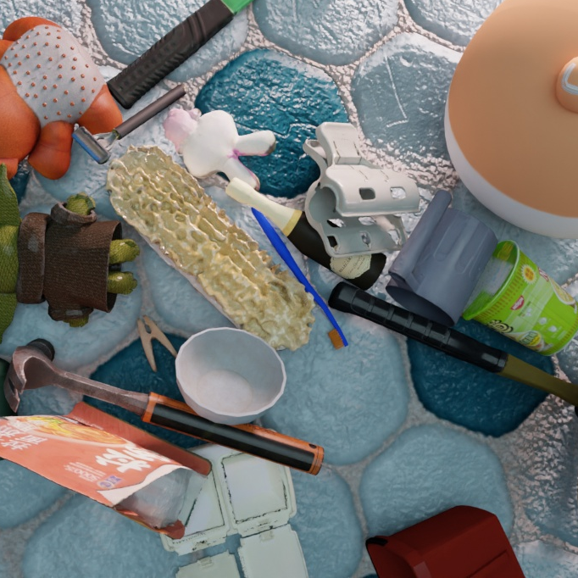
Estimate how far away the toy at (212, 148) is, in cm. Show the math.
Edges: (163, 125), (275, 148)
Physical span across the line of sight ~ 12.1 cm
Span in the image = sqrt((275 - 163)**2 + (148 - 125)**2) = 114 px
Focal length ~ 780 px
Distance from the camera = focal length * physical span / span in the image = 780 * 12.1 / 114 = 82.8 cm
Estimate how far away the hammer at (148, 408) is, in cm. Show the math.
Edges: (5, 380), (323, 449)
Physical span across the line of sight ~ 31.1 cm
Span in the image = sqrt((323 - 5)**2 + (449 - 380)**2) = 325 px
Distance from the camera = focal length * physical span / span in the image = 780 * 31.1 / 325 = 74.6 cm
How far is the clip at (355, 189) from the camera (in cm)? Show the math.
Edges: (345, 122), (345, 257)
Physical span across the line of sight ~ 14.0 cm
Span in the image = 257 - 122 = 135 px
Distance from the camera = focal length * physical span / span in the image = 780 * 14.0 / 135 = 80.9 cm
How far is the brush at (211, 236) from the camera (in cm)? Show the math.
Edges: (113, 159), (305, 344)
Physical span across the line of sight ~ 27.6 cm
Span in the image = sqrt((305 - 113)**2 + (344 - 159)**2) = 267 px
Distance from the camera = focal length * physical span / span in the image = 780 * 27.6 / 267 = 80.6 cm
